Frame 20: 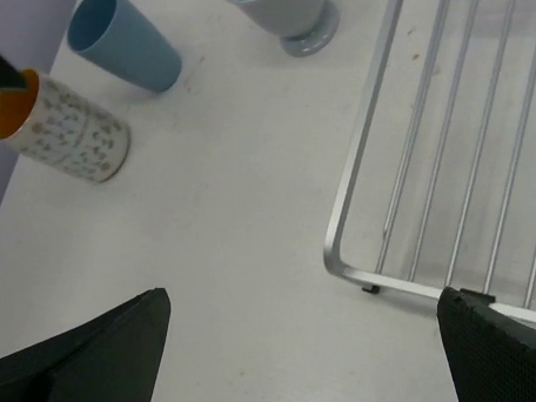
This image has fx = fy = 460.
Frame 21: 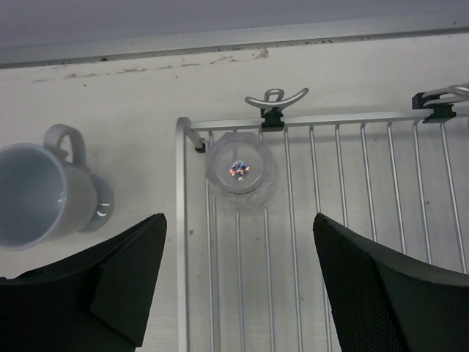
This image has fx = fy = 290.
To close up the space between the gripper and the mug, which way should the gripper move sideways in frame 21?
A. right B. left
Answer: B.
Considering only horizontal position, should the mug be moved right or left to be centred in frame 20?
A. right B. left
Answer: A.
